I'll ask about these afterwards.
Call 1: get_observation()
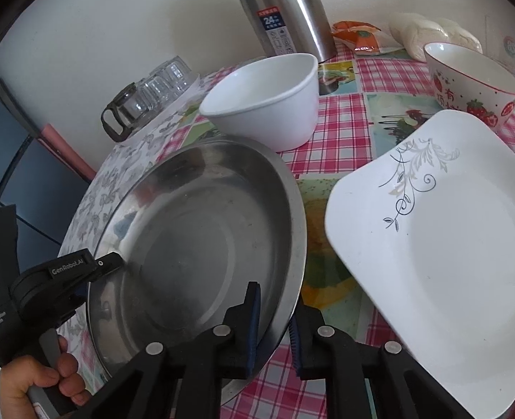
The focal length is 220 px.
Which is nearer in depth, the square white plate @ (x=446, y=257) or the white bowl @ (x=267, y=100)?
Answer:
square white plate
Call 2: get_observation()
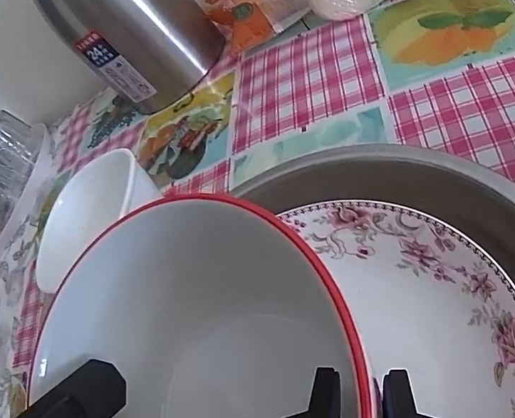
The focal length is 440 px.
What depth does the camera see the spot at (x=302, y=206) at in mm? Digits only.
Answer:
207
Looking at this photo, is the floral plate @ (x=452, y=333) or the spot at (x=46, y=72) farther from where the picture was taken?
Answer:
spot at (x=46, y=72)
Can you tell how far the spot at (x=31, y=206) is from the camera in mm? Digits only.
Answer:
544
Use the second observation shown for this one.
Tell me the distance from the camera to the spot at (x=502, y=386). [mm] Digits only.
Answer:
125
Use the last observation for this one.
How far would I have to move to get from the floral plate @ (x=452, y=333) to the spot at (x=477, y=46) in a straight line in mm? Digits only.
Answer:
210
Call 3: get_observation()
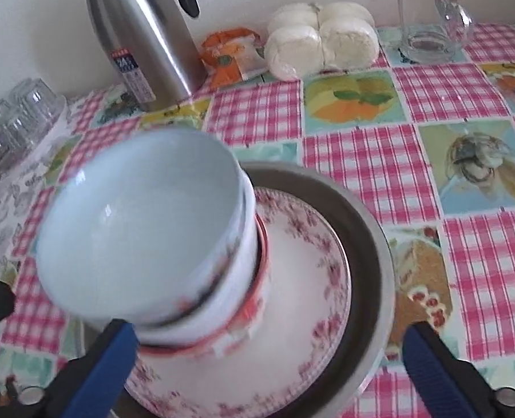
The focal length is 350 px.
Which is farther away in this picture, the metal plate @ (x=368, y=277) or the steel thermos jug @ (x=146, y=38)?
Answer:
steel thermos jug
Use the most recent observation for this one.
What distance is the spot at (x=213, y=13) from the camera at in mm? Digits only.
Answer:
543
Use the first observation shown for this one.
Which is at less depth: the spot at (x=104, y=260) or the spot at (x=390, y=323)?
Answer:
spot at (x=390, y=323)
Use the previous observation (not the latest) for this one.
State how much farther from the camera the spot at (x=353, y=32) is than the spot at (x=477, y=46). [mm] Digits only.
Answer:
77
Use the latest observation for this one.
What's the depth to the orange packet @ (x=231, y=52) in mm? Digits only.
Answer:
464
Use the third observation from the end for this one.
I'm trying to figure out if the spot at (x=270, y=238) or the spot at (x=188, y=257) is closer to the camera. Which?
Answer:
spot at (x=270, y=238)
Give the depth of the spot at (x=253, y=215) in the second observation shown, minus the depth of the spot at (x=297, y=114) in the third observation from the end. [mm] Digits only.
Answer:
-47
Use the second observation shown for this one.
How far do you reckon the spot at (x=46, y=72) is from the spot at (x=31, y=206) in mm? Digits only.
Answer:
211
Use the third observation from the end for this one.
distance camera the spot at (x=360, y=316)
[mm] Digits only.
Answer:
102
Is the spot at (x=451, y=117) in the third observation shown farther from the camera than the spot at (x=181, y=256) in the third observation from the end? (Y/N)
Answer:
Y.
